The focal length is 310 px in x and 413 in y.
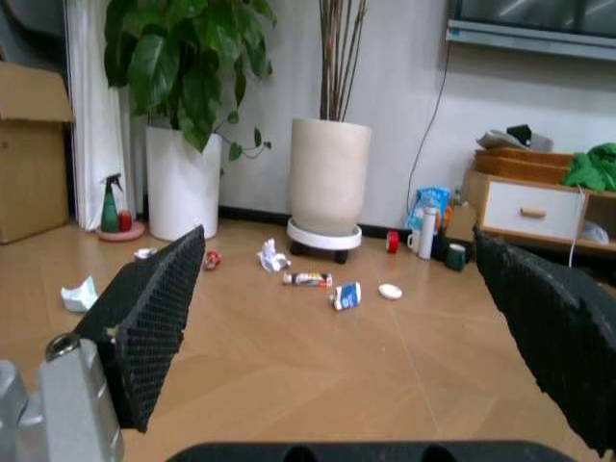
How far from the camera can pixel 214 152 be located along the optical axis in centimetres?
158.5

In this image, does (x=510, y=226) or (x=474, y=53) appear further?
(x=474, y=53)

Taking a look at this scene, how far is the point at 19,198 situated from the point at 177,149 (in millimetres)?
673

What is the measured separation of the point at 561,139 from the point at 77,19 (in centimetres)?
260.2

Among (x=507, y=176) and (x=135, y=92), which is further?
(x=507, y=176)

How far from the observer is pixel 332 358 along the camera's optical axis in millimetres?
873

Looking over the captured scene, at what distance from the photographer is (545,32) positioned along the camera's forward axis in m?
1.629

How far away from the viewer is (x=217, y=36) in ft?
4.179

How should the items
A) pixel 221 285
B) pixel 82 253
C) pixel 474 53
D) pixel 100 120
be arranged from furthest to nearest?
pixel 474 53, pixel 100 120, pixel 82 253, pixel 221 285

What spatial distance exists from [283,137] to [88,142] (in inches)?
40.82

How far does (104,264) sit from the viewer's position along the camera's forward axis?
1.241 m

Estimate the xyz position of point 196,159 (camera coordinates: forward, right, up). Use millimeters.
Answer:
(1512, -526, 268)

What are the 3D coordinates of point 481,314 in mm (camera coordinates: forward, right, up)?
(1211, 691, -238)

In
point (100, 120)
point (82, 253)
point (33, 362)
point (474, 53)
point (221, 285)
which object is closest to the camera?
point (33, 362)

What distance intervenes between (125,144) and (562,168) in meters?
2.236

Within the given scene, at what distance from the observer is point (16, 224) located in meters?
1.336

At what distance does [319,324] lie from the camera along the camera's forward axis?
3.354ft

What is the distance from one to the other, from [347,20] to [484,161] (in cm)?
94.3

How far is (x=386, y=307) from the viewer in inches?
46.52

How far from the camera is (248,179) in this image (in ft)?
6.659

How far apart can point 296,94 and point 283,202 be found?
1.677 ft

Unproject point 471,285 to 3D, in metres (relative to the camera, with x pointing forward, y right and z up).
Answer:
(1.452, 0.777, -0.184)

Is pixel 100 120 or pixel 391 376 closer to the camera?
pixel 391 376
